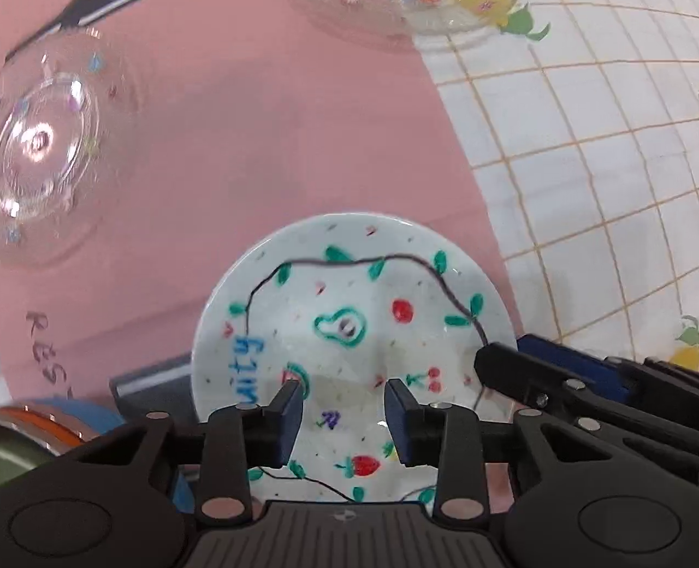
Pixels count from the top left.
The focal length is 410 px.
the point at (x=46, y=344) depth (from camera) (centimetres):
17.5
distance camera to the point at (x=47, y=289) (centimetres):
17.6
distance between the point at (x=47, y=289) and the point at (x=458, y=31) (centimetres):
26.2
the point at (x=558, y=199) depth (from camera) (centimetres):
18.4
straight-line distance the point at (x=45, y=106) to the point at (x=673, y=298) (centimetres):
39.0
